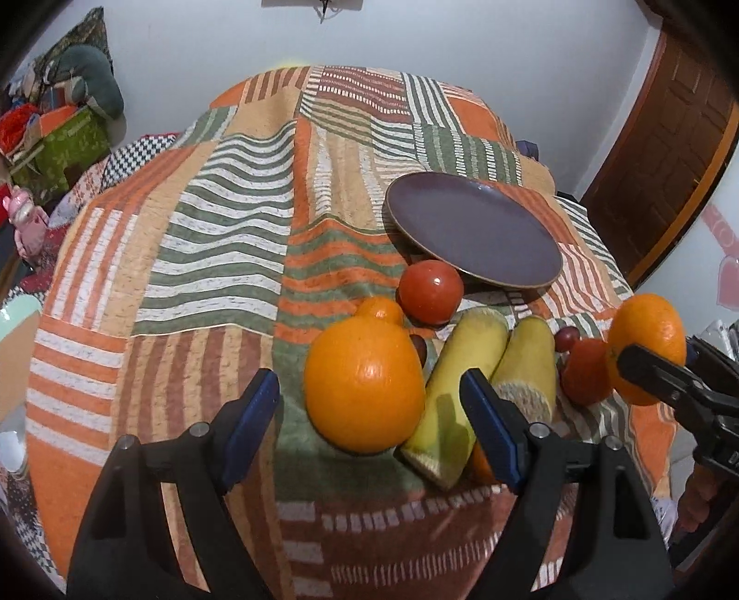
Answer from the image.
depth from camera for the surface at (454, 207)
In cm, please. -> Close to 29.2 centimetres.
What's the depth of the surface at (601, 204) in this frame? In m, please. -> Close to 1.503 metres.
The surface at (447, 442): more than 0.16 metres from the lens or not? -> nope
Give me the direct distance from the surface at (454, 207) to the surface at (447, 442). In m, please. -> I'd say 0.247 metres.
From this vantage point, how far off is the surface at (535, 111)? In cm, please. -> Somewhere near 117.4 centimetres.
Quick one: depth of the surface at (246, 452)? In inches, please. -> It's roughly 2.9 inches from the lens.
